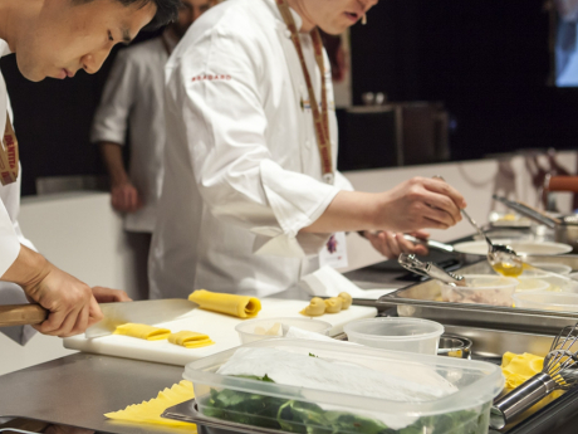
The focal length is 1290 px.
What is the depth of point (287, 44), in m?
2.58
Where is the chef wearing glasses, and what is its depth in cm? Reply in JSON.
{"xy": [282, 118], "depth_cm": 253.6}
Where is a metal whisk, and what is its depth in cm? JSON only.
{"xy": [558, 370], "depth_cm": 153.3}
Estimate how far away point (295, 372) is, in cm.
138.2
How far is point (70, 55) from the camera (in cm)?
191.4
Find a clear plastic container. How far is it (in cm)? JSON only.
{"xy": [354, 404], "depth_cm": 131.0}
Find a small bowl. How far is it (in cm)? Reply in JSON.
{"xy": [396, 333], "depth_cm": 163.4}
